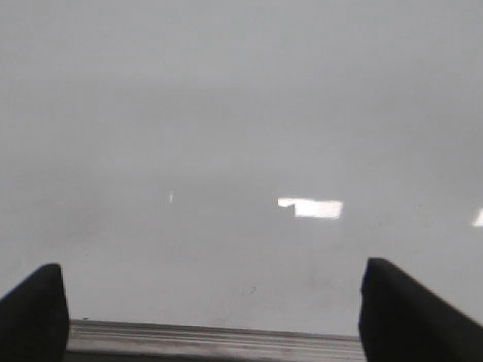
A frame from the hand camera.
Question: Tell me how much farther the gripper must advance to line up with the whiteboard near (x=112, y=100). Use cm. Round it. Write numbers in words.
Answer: Twenty centimetres.

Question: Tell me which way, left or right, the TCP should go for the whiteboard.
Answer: Left.

